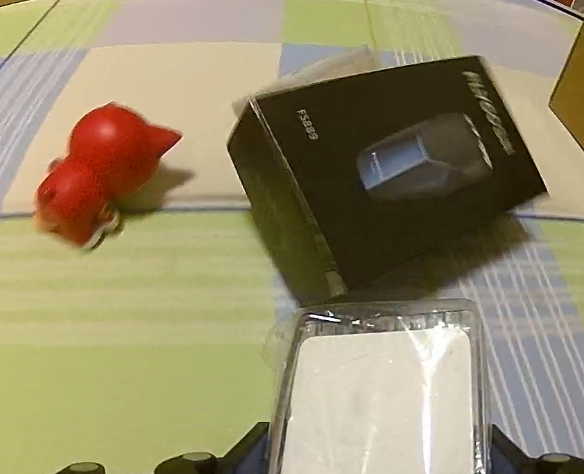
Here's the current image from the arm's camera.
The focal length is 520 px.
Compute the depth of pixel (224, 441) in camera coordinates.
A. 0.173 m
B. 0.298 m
A.
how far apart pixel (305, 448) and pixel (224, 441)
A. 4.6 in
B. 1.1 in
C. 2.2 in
C.
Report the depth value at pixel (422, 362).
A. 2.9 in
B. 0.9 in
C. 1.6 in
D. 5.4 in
D.
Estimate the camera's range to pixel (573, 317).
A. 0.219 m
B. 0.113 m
A.
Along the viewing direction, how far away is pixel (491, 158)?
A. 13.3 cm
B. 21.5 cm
B.
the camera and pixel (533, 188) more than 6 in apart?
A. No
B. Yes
B.
